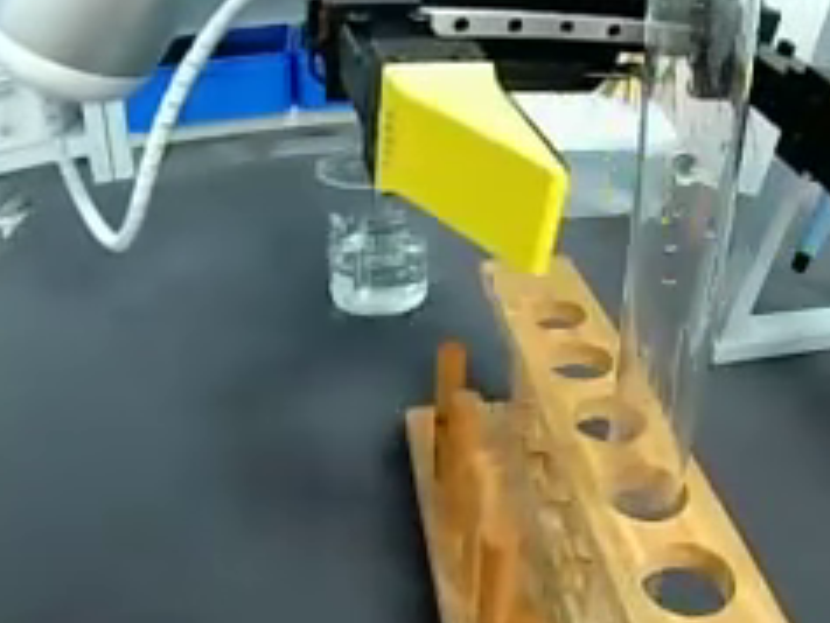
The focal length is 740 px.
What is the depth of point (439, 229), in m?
0.515
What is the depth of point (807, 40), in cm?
233.0
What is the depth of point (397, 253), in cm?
39.8
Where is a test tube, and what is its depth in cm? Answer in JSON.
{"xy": [698, 22], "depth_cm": 11.1}
